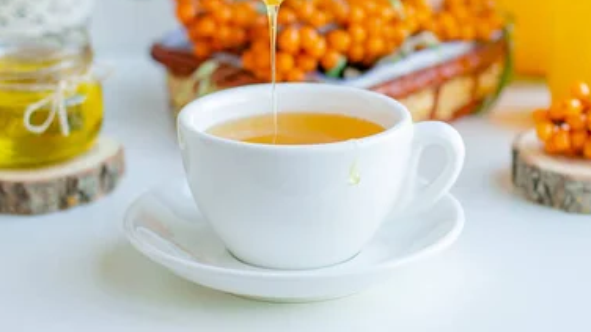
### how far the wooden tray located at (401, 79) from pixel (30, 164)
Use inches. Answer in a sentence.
The distance from the wooden tray located at (401, 79) to pixel (30, 164) is 8.0 inches.

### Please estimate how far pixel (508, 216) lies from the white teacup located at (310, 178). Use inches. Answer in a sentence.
The vector from pixel (508, 216) to the white teacup located at (310, 178) has a length of 6.1 inches.

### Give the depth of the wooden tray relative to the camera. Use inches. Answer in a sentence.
The z-distance from the camera to the wooden tray is 41.3 inches.

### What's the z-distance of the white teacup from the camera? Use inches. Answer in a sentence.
The image puts the white teacup at a depth of 33.3 inches.

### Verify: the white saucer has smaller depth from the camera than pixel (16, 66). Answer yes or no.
yes

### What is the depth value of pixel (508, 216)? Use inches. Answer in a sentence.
Seen from the camera, pixel (508, 216) lies at a depth of 38.0 inches.

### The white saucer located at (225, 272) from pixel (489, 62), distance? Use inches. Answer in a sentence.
The 3D distance between the white saucer located at (225, 272) and pixel (489, 62) comes to 12.0 inches.

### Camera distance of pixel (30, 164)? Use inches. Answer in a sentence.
The camera is separated from pixel (30, 164) by 38.8 inches.

